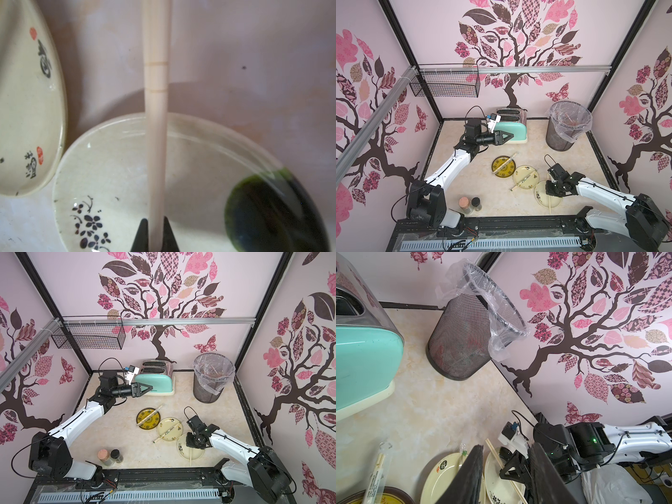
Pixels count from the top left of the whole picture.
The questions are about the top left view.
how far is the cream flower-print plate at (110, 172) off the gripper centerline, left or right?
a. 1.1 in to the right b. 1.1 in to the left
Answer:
b. 1.1 in to the left
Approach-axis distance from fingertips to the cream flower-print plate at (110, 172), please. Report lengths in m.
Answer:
0.015 m
